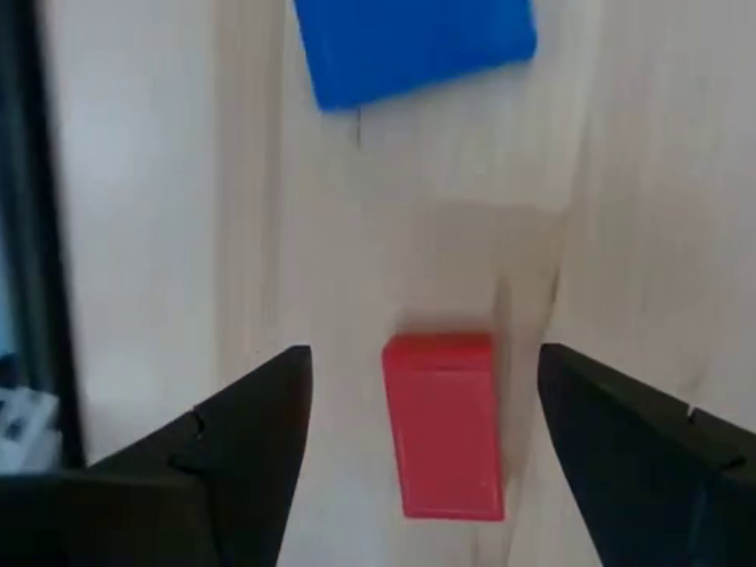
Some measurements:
<question>In the robot's view, is the red block at x=437, y=364 wider than 7 centimeters?
1. No
2. Yes</question>
<answer>1.</answer>
<question>i want the red block at x=437, y=364 where the blue block at x=388, y=46 is. how far left/right, up/down and forward/back in camera terms?
1. left 1.5 centimeters; up 9.1 centimeters; back 1.4 centimeters
2. left 1.5 centimeters; down 9.1 centimeters; back 1.4 centimeters</question>
<answer>1.</answer>
